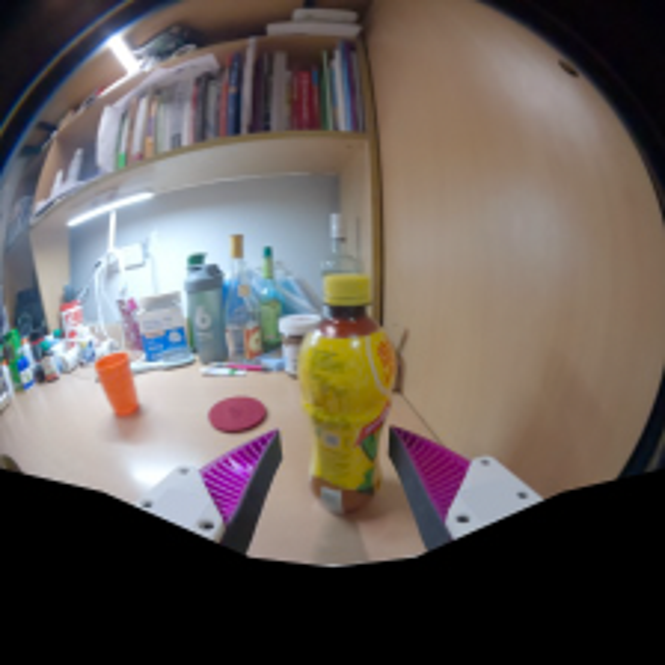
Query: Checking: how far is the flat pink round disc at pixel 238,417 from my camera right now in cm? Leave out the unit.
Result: 34.7
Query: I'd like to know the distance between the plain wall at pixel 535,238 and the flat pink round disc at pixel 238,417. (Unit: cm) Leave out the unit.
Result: 40.7
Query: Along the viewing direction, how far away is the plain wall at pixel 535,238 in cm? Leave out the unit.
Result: 13.8
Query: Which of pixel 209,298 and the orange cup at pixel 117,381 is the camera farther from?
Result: pixel 209,298
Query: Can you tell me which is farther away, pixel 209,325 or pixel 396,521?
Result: pixel 209,325
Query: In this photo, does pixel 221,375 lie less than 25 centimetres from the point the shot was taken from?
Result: no
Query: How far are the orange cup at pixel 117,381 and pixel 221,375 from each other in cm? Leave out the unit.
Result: 22.2
